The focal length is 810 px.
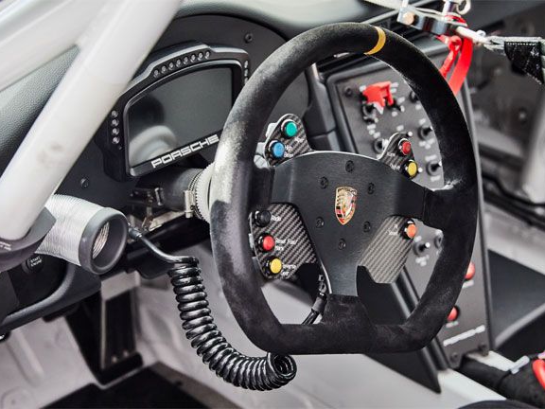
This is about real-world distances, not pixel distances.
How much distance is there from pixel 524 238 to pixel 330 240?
1772 mm

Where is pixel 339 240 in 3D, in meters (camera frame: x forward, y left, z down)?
(1.12, -0.09, 0.05)

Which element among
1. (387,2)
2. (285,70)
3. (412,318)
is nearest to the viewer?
(285,70)

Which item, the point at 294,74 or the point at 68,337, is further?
the point at 68,337

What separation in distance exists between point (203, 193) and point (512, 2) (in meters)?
1.24

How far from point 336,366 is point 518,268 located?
597mm

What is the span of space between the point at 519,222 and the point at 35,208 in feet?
6.79

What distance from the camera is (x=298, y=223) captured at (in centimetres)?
108

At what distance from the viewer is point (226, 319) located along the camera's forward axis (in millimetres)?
2153

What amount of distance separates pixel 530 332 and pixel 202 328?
106cm

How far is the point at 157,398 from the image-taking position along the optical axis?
2.21 meters

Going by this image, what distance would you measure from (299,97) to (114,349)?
107cm

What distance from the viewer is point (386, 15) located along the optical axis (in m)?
1.66

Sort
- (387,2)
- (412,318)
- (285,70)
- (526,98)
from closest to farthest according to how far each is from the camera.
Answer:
(285,70)
(412,318)
(387,2)
(526,98)

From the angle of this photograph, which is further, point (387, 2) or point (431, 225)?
point (387, 2)

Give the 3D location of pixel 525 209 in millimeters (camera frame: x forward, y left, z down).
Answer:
(2668, -833, 17)

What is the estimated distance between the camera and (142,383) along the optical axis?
227 cm

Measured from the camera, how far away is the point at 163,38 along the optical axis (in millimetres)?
1306

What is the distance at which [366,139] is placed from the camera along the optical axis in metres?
1.62

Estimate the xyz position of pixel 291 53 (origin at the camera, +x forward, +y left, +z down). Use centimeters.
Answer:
(101, -2, -19)

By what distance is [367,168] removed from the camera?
1.14 metres

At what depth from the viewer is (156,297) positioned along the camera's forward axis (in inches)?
91.3

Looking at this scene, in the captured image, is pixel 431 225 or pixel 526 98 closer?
pixel 431 225
